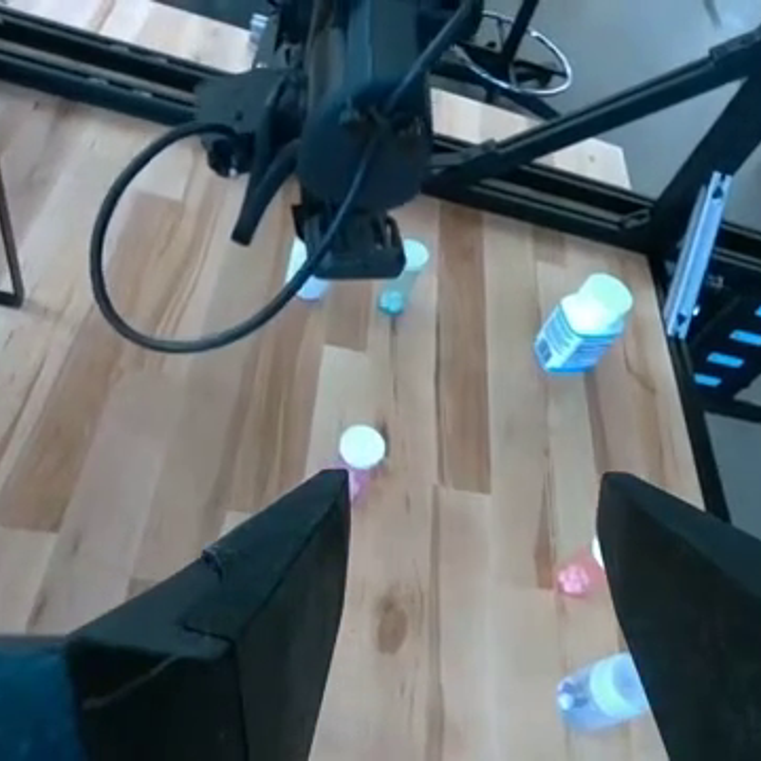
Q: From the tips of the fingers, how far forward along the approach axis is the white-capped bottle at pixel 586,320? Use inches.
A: The forward offset of the white-capped bottle at pixel 586,320 from the gripper's fingertips along the approach axis is 16 inches.
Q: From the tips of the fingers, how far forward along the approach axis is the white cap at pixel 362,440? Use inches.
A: The forward offset of the white cap at pixel 362,440 from the gripper's fingertips along the approach axis is 11 inches.
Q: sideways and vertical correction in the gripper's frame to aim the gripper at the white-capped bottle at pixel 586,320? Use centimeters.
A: Aligning the claw with the white-capped bottle at pixel 586,320 in the tool frame takes 11 centimeters to the right and 8 centimeters down.
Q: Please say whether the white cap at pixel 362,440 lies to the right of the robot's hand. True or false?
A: False
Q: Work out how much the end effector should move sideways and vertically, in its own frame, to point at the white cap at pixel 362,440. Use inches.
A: The sideways and vertical offset from the gripper's axis to the white cap at pixel 362,440 is 2 inches to the left and 4 inches down.
